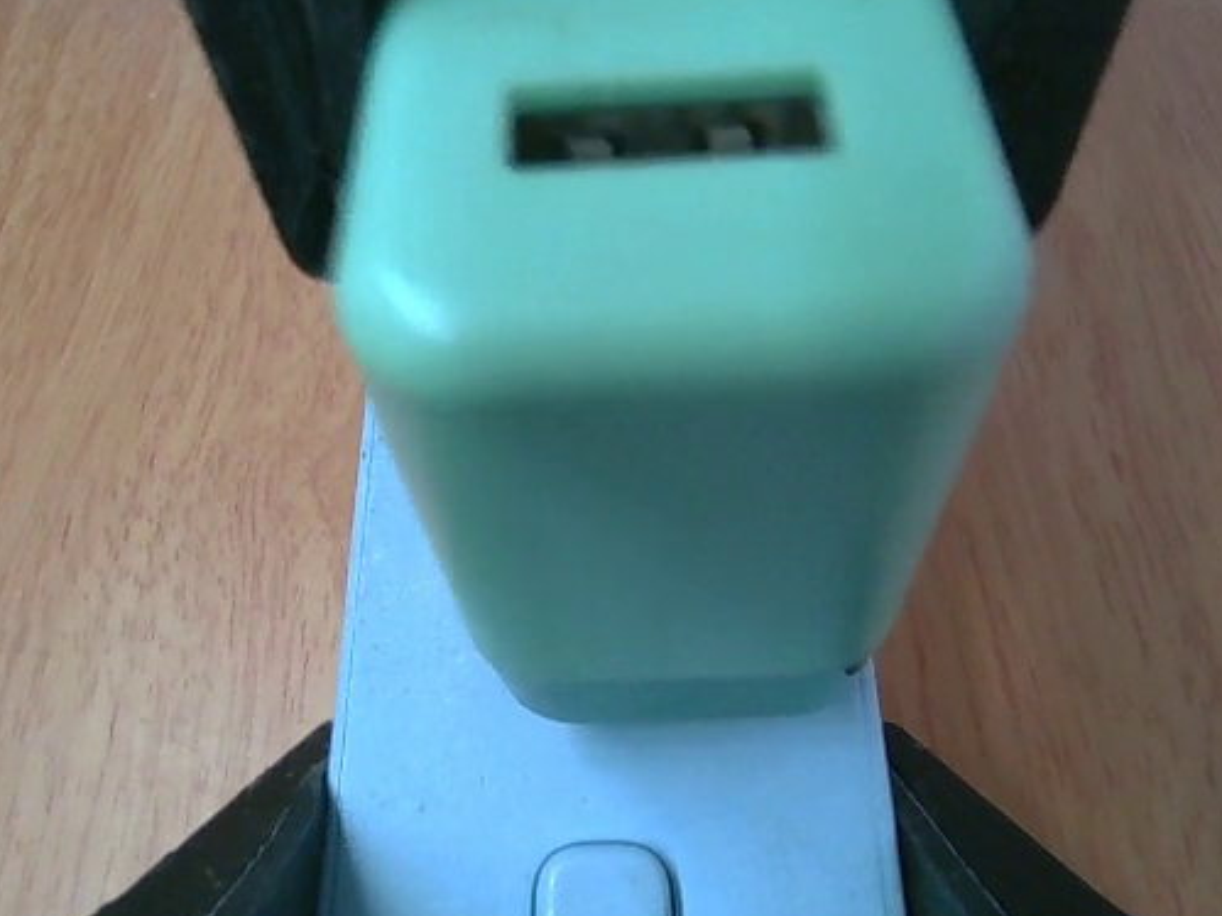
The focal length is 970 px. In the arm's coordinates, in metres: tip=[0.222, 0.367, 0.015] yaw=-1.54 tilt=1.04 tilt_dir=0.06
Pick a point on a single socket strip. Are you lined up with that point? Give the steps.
Single socket strip: at (611, 838)
Spot straight below the gripper: (608, 777)
Offset right in the image ≈ 0.002 m
Offset up in the image ≈ -0.010 m
Image right, in the arm's axes = (cos(yaw), sin(yaw)) = (cos(-1.54), sin(-1.54)) = (0.031, -1.000)
Image up, in the arm's axes = (-sin(yaw), cos(yaw)) = (1.000, 0.031)
Move = offset right × image right + offset up × image up = 0.002 × (0.031, -1.000) + (-0.010) × (1.000, 0.031) = (-0.010, -0.002) m
New position = tip + move = (0.222, 0.367) + (-0.010, -0.002) = (0.212, 0.365) m
Distance to move = √((-0.010)² + (-0.002)²) = 0.010 m
Lined up (within 0.02 m)? 0.010 < 0.02, so yes
